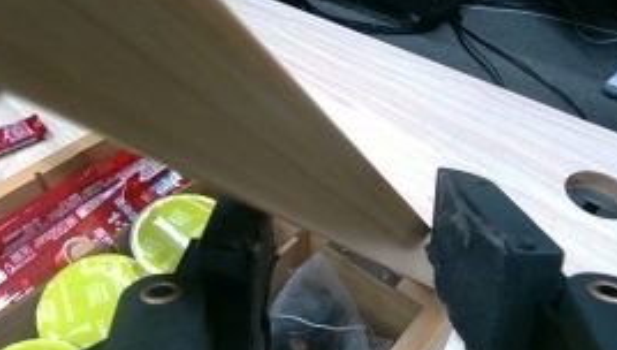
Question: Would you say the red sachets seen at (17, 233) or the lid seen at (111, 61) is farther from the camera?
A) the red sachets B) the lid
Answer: A

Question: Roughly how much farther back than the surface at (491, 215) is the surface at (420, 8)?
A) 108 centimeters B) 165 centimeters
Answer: B

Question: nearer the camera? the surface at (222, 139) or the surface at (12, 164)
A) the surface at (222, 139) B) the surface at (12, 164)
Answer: A

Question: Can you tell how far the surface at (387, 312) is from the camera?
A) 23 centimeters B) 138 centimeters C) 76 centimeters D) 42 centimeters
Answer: A

